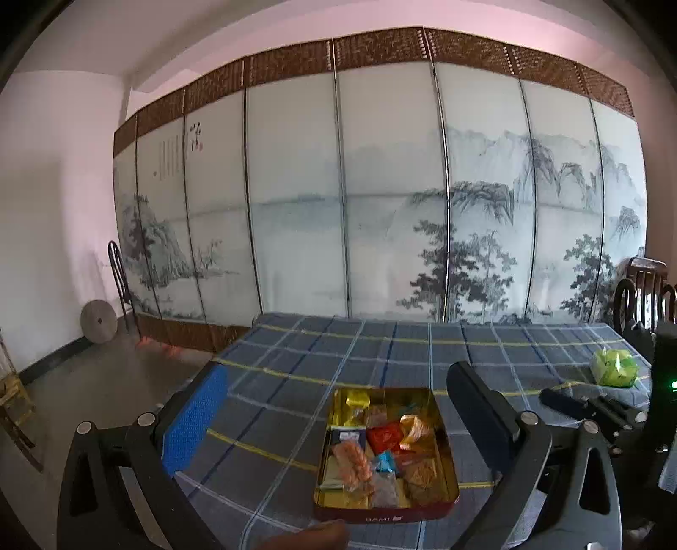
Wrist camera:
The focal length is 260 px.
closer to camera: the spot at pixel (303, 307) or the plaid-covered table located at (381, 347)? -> plaid-covered table located at (381, 347)
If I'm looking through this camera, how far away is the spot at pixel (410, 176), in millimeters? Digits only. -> 1057
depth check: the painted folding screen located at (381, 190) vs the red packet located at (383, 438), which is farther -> painted folding screen
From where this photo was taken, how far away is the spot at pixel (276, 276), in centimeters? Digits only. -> 136.1
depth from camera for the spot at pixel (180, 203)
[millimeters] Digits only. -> 1360
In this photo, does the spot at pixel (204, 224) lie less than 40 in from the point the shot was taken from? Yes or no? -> no
